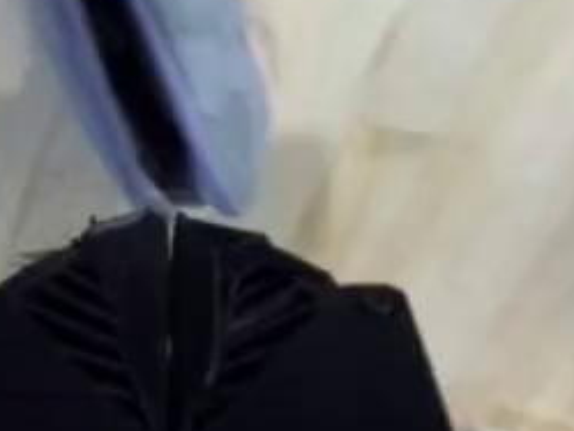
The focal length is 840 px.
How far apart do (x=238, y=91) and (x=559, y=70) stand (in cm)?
18.0

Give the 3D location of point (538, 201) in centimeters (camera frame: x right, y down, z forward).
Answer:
(12.8, -0.8, 46.2)

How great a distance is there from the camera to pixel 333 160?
1.403ft

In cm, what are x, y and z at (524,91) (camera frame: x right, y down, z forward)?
(11.5, -6.2, 43.3)

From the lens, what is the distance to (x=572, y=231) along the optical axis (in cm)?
47.6

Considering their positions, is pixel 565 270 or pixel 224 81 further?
pixel 565 270

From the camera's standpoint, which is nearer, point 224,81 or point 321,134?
point 224,81

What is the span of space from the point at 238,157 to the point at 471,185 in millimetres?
158

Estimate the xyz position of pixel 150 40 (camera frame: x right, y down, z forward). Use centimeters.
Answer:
(-4.8, -6.2, 29.5)

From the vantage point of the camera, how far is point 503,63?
0.424 m

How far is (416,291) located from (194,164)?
0.619ft

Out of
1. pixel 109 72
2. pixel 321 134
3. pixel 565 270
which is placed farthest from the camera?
pixel 565 270

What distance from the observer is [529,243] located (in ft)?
1.552

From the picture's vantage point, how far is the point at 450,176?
0.445 meters

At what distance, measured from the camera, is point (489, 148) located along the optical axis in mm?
443

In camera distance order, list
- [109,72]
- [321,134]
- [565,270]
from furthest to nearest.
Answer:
[565,270]
[321,134]
[109,72]

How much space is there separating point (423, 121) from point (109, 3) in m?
0.190

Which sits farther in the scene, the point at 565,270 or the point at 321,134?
the point at 565,270

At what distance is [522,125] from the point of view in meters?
0.441

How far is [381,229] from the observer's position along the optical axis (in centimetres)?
45.1

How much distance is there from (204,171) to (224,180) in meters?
0.010

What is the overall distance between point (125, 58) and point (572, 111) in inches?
9.56

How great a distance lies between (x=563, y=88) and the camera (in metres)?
0.437
